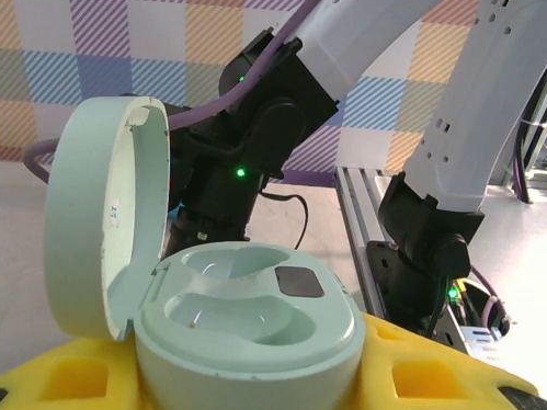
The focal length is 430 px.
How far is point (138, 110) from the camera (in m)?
0.077
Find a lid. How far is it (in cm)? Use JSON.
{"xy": [83, 288], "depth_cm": 6.0}
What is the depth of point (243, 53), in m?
0.325
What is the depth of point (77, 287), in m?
0.060
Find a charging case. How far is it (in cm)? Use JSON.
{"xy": [286, 356], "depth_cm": 5.9}
